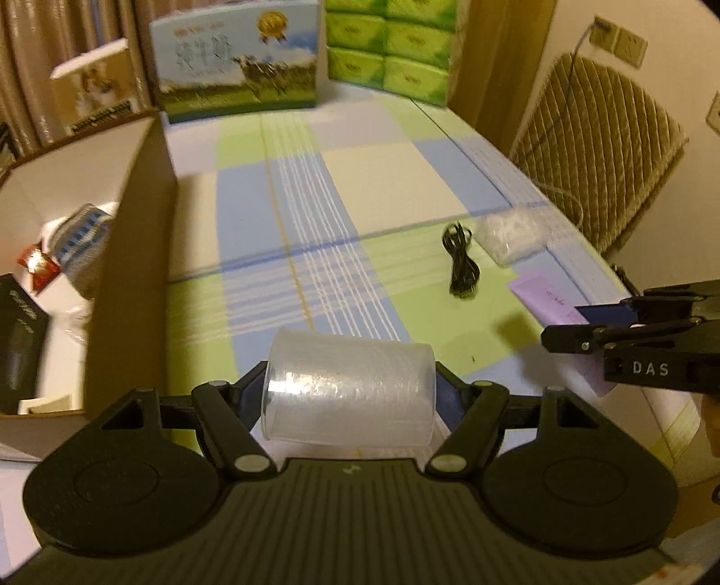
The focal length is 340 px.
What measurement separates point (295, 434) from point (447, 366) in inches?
7.11

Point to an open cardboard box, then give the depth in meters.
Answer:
(131, 251), 0.207 meters

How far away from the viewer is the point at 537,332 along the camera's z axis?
287 mm

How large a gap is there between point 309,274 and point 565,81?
847mm

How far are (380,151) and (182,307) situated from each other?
0.34 meters

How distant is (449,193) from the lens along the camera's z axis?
40.3 centimetres

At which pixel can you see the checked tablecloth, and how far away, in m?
[314,189], 0.389 m

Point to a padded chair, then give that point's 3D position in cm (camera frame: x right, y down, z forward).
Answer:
(598,149), at (60.8, -33.6, 61.0)

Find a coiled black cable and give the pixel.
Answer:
[461, 261]

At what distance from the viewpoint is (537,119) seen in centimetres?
75.1

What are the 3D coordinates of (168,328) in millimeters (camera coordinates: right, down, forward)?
(-162, 38, 266)

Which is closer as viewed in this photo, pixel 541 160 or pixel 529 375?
pixel 529 375

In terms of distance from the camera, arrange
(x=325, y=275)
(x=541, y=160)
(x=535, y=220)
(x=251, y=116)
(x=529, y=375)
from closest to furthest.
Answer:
1. (x=529, y=375)
2. (x=325, y=275)
3. (x=535, y=220)
4. (x=251, y=116)
5. (x=541, y=160)

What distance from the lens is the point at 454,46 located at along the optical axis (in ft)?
1.53

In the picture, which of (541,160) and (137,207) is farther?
(541,160)

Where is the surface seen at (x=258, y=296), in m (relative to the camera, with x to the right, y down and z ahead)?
(-0.083, 0.010, 0.295)

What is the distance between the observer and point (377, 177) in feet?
1.35

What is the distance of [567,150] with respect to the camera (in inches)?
27.46

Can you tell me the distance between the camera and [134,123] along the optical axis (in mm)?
292

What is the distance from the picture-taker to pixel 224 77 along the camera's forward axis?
1.454ft

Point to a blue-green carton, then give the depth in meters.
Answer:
(238, 59), 0.423 meters

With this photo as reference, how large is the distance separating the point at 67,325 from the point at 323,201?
0.32 metres

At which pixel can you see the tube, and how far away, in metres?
(545, 296), 0.198 metres
